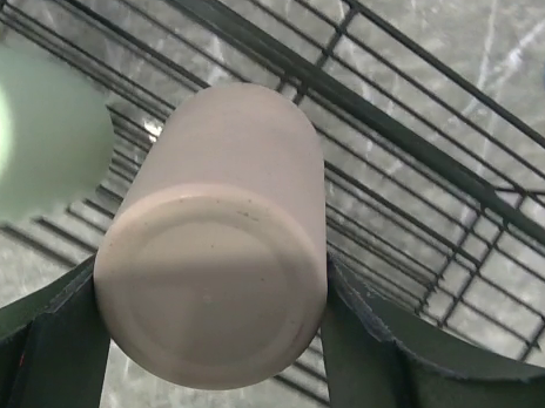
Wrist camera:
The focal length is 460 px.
Prompt: Does the beige cup at pixel (x=217, y=265) lie beyond 8 centimetres of the camera? (yes/no)
Response: yes

Prompt: Has the surface at (x=503, y=382) got more than 2.4 centimetres of space between it and the camera? (yes/no)
Response: yes

Prompt: Depth reading at the surface at (x=242, y=320)? A rough figure will do.
Response: The depth is 12 centimetres.

Prompt: distance from camera to the surface at (x=449, y=297)? A rough figure will do.
Response: I'd estimate 44 centimetres.

Prompt: Estimate depth: the surface at (x=109, y=361). A rough figure will do.
Response: Roughly 38 centimetres.

